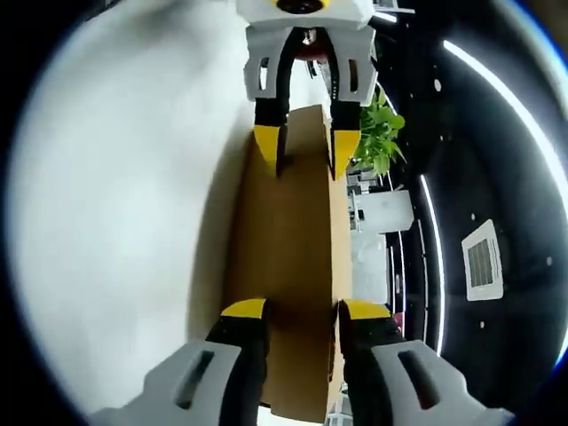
(1) How far back from the lens is pixel (416,261) in cm? Reply in plain English.
Solution: I'd say 466.2 cm.
(2) How far back from the lens is pixel (306,368) in cm? Reply in plain English.
Solution: I'd say 8.8 cm.
(3) How far back from the lens is pixel (309,236) in cm? Reply in plain English.
Solution: I'd say 12.9 cm.
(4) How far back from the lens is pixel (304,272) in cm? Reply in plain English.
Solution: I'd say 11.8 cm.
(5) How far back from the lens is pixel (377,206) in cm? Reply in plain English.
Solution: I'd say 496.9 cm.
(6) How far back from the lens is pixel (272,100) in cm? Reply in plain English.
Solution: I'd say 12.8 cm.
(7) Tell me how far into the scene pixel (152,270) sits, measured from the camera. Use cm. Reply in plain English.
Solution: Roughly 8.6 cm.
(8) Estimate, in the real 3D scene, the distance from pixel (309,236) to pixel (377,206). Use cm. Reply in plain English.
Solution: 535.1 cm
